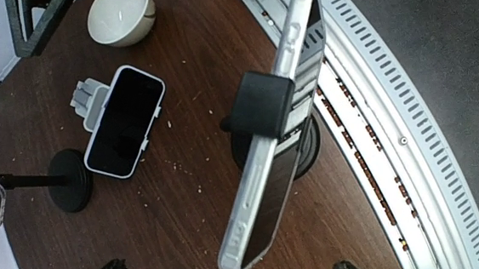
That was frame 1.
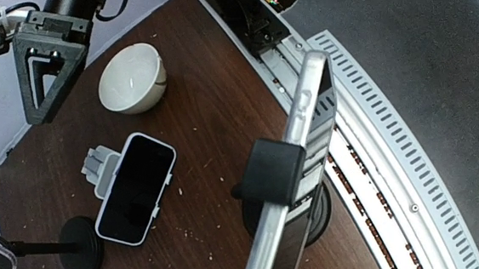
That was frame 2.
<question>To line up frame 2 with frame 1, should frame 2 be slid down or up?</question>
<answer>up</answer>
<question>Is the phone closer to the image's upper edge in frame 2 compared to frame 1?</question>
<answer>no</answer>
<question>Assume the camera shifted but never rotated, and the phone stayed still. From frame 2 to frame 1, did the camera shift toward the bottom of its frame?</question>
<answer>yes</answer>
